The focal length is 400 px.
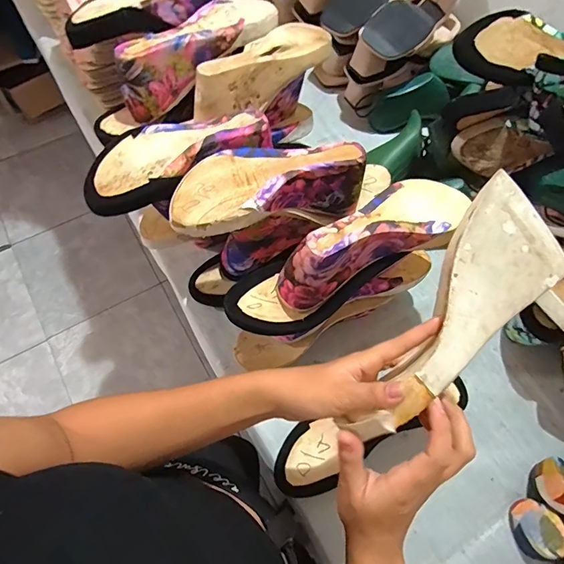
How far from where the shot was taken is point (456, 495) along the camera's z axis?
1.641 ft

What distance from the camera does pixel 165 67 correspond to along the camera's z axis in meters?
0.508

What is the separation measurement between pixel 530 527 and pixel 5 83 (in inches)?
80.85

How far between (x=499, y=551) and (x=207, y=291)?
490 mm

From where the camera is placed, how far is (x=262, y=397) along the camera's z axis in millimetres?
322

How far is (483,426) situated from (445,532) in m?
0.141

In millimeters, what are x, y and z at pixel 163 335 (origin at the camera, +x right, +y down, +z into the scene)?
(-383, 172, 1294)

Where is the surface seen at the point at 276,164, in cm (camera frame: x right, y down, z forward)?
(-0.6, -12.3, 42.0)

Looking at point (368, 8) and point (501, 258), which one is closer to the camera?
point (501, 258)

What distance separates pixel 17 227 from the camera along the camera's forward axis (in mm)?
1517

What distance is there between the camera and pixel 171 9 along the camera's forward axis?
0.540 m

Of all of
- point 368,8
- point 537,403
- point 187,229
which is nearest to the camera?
point 187,229

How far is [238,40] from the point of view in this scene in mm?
517

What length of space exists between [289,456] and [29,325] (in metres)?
1.285

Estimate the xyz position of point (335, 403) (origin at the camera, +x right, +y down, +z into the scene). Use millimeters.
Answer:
(40, 92, 301)

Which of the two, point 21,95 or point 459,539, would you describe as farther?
point 21,95

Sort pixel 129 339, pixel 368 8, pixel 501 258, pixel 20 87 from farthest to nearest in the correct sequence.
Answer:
pixel 20 87 > pixel 129 339 > pixel 368 8 > pixel 501 258

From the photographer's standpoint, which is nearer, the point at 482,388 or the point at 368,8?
the point at 482,388

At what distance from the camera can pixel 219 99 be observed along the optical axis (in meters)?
0.512

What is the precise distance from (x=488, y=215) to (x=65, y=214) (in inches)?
62.22

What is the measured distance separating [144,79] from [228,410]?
42.7 centimetres

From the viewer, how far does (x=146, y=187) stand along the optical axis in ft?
1.352

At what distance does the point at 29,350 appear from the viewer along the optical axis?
133.6 centimetres
